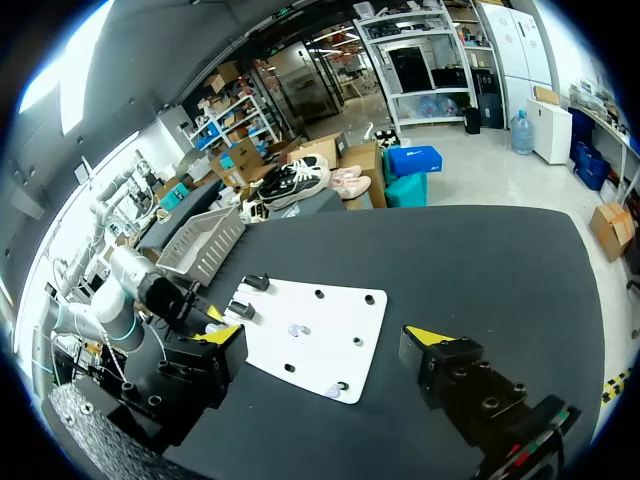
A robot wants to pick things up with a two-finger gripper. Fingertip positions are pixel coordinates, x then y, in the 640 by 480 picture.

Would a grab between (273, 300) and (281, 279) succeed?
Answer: No

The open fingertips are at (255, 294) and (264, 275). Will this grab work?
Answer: Yes

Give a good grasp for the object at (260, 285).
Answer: [[245, 288], [276, 284]]

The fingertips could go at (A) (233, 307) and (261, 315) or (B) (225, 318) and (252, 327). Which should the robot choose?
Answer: A

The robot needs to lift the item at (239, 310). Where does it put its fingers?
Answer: [[236, 326], [251, 297]]

